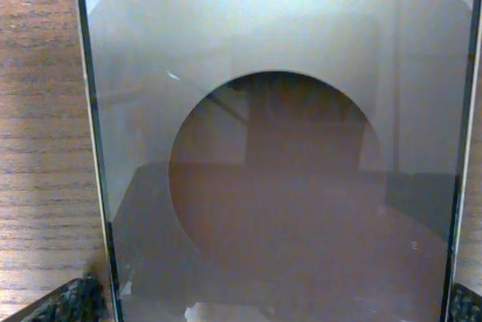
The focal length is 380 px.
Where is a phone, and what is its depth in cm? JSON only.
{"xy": [281, 68], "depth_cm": 7.7}
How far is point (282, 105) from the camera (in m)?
0.079
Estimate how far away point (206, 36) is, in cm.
7.5
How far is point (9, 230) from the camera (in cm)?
9.5
